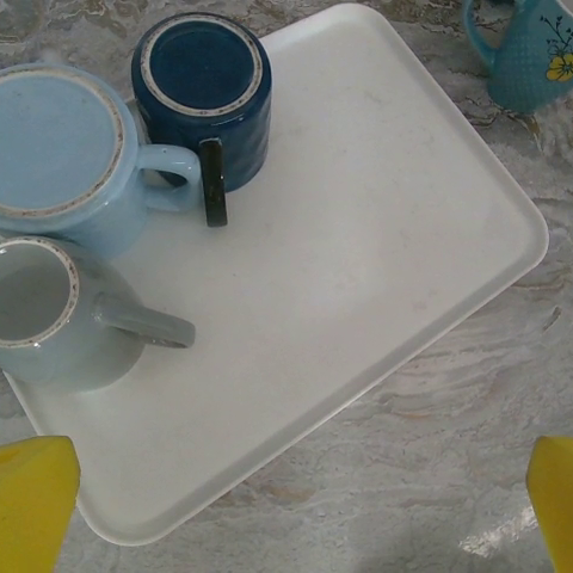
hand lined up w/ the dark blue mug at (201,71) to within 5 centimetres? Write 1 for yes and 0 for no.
0
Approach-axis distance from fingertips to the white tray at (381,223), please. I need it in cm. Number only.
27.4
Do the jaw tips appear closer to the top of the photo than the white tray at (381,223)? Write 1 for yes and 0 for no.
0
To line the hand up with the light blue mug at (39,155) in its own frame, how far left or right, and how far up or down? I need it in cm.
14.0 to the left / 2.8 up
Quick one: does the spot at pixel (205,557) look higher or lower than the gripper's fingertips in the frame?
lower
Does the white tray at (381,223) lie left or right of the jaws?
right
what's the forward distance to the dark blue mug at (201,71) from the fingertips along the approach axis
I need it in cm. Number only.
23.3
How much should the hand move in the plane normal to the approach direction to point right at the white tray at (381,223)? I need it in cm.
6.0 to the right / 3.8 down
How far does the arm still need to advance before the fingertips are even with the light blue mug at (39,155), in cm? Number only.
18.3
